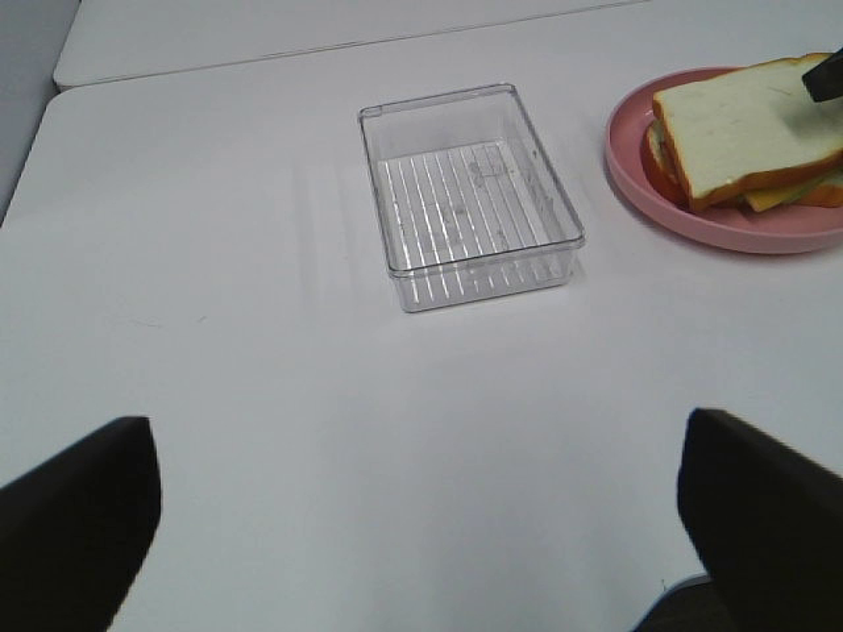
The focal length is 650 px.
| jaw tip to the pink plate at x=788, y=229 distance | 18 inches |
